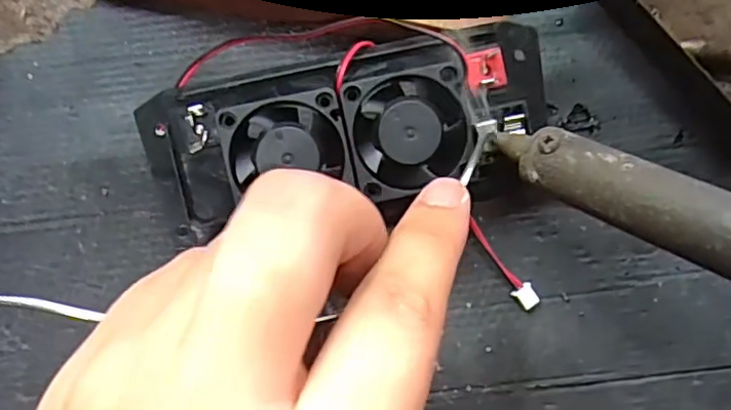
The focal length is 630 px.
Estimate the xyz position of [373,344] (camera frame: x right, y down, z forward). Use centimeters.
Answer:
(0.2, 2.7, 12.2)

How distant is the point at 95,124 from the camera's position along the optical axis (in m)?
0.245

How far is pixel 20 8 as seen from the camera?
193mm

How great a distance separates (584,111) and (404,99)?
8.2 centimetres

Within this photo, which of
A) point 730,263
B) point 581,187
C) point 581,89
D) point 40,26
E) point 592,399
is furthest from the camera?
point 581,89

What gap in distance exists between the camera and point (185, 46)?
25.1 cm

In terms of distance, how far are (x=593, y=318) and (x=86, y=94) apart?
0.212 metres

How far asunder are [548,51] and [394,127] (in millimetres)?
84

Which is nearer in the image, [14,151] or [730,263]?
[730,263]

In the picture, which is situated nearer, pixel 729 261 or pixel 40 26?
pixel 729 261

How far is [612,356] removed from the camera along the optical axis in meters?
0.226

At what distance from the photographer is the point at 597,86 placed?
0.806 feet

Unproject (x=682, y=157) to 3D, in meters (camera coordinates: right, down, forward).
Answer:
(0.122, -0.018, 0.241)

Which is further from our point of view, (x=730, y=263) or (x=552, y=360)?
(x=552, y=360)

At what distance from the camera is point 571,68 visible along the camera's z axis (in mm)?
248

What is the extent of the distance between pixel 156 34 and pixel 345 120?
101mm

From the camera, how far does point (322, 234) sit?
4.69 inches

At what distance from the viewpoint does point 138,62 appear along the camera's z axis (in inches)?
9.90

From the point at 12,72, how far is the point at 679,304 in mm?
270

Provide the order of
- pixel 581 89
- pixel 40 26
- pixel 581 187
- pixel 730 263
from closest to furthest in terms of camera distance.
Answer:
pixel 730 263
pixel 581 187
pixel 40 26
pixel 581 89

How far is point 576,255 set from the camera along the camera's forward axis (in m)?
0.234

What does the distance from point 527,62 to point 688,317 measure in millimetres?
110

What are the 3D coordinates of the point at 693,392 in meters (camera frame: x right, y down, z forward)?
(0.117, 0.067, 0.223)
